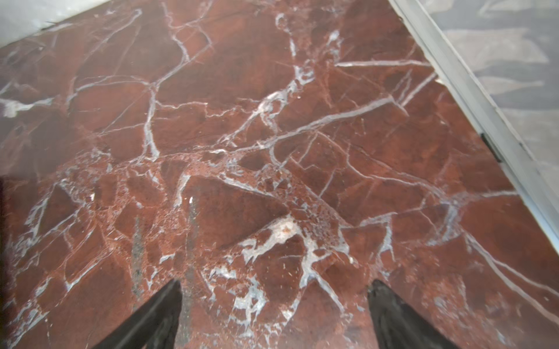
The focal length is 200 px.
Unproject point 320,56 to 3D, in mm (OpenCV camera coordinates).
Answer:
(48, -112, 196)

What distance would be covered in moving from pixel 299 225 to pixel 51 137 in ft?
0.91

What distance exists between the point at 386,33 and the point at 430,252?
0.19 m

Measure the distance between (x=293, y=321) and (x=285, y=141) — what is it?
135mm

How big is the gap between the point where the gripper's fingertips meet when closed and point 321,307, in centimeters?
7.6

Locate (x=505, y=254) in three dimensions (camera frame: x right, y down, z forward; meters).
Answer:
(0.166, 0.052, 0.140)

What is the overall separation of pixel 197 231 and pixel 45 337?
0.15 meters

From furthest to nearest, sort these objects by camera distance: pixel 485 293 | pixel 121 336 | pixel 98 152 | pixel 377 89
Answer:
pixel 98 152 → pixel 377 89 → pixel 485 293 → pixel 121 336

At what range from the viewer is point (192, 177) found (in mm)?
183

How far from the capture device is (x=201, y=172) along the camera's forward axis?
0.18m

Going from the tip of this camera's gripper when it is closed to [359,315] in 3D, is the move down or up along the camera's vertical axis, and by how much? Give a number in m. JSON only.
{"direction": "down", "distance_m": 0.044}

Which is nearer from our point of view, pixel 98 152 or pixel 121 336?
pixel 121 336

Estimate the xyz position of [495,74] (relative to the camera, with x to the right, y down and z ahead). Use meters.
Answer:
(0.229, -0.097, 0.201)

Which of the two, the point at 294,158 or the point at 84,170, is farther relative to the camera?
the point at 84,170

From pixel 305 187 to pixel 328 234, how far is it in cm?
4.0

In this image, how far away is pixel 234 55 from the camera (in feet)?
0.69

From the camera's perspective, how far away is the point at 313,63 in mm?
196

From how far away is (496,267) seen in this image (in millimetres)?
139

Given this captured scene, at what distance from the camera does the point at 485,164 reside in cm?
15.5

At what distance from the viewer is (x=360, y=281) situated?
0.482 feet

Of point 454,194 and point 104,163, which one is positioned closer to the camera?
point 454,194

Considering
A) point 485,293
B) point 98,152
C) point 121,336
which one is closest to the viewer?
point 121,336

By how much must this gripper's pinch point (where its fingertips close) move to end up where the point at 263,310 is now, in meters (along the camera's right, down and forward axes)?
(-0.005, 0.046, 0.056)

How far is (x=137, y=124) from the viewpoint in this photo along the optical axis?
204 millimetres

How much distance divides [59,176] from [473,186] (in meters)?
0.38

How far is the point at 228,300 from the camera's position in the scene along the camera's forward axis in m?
0.15

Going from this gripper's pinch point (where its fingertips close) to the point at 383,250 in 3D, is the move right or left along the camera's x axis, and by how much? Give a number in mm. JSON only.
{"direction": "right", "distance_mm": 86}
